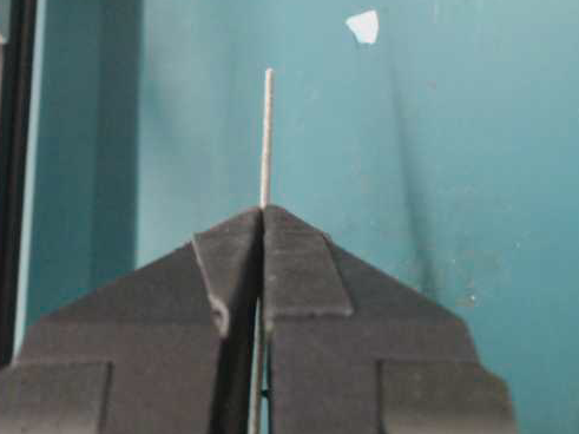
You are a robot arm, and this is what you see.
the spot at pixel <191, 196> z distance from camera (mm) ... 234
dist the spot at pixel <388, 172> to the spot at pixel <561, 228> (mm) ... 52
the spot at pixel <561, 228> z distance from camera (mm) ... 221
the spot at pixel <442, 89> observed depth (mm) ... 236
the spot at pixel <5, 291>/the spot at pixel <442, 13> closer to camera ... spot at pixel <5, 291>
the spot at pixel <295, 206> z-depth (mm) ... 230
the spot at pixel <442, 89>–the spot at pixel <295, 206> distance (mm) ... 58
